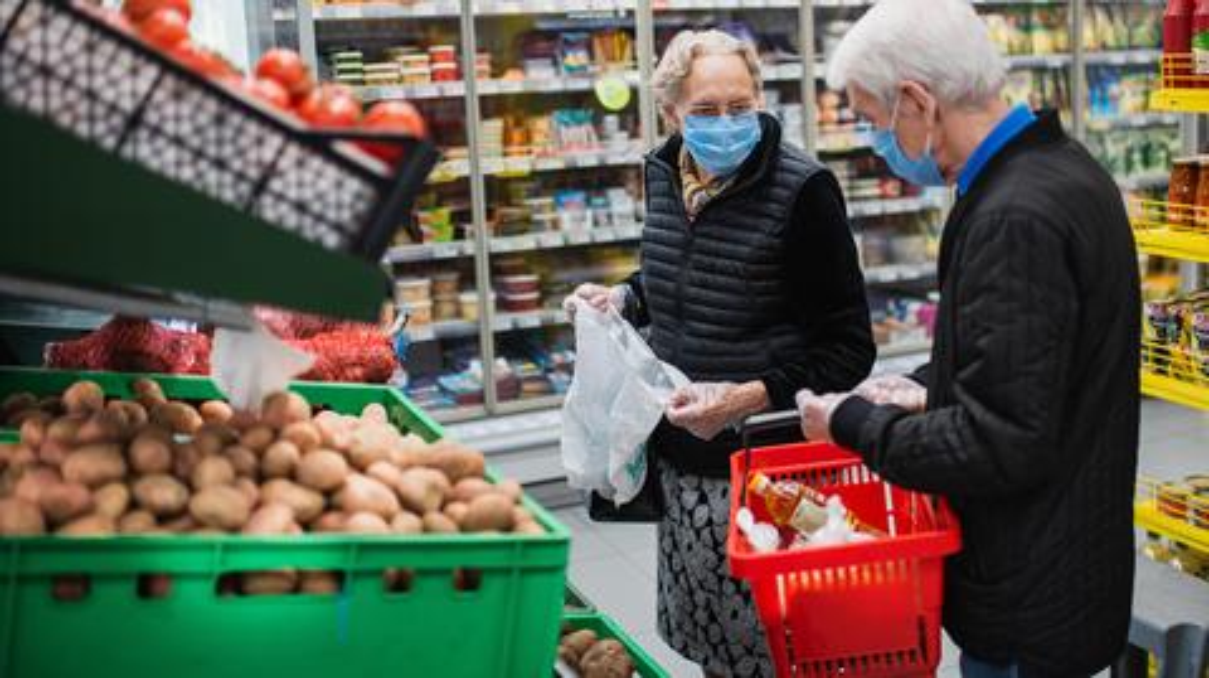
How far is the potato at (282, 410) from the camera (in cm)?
168.7
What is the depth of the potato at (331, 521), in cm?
152.2
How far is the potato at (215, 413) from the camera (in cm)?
184.3
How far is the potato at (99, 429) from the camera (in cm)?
160.2
